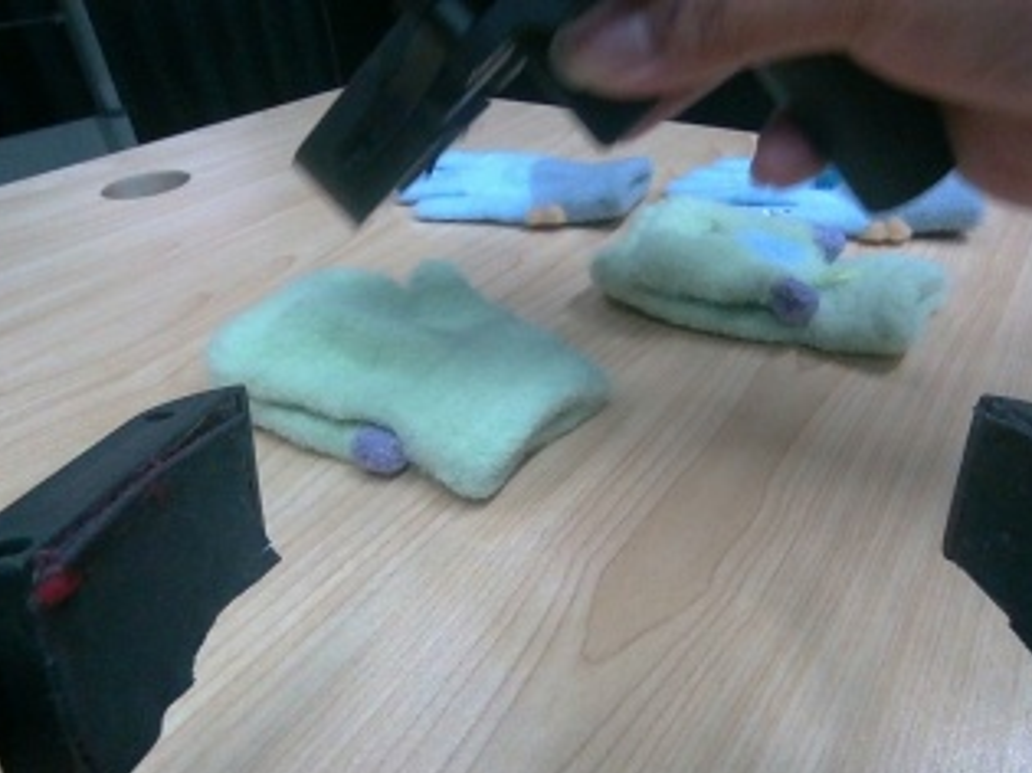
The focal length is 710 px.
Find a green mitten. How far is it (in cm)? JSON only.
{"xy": [401, 375], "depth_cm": 20.5}
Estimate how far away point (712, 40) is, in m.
0.135
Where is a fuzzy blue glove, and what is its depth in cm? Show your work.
Position in the image: (945, 211)
Edges: (669, 189), (979, 213)
Apparent span = sqrt((979 - 669)^2 + (213 - 189)^2) = 311 px
Real span: about 13.5 cm
Depth = focal length * real span / apparent span = 710 * 13.5 / 311 = 30.8 cm
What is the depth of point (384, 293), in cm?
24.2
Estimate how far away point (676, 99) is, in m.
0.155
